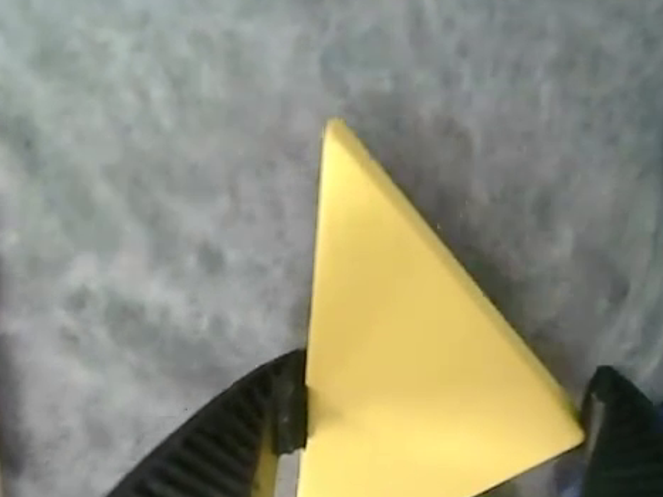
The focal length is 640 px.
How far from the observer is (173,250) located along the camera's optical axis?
0.114 metres

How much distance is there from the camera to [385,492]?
4.64 inches

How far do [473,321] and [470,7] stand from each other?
0.047 metres

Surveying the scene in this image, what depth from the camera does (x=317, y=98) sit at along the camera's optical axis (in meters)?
0.099

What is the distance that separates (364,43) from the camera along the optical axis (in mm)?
94

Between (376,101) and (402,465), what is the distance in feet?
0.209

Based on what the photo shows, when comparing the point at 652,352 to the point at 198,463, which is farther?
the point at 652,352

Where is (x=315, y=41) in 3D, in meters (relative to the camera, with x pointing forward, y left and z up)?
(0.095, 0.002, 0.030)

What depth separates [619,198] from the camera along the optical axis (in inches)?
4.01

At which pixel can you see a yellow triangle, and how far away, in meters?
(405, 361), 0.106 meters

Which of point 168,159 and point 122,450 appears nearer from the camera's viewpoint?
point 168,159

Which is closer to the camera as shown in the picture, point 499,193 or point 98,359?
point 499,193

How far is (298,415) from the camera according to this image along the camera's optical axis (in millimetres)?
110

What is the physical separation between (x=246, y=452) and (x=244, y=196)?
0.041 meters

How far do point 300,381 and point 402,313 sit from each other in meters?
0.023

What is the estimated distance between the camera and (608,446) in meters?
0.094

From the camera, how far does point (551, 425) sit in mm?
107

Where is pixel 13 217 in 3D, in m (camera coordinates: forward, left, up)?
(0.114, 0.054, 0.005)
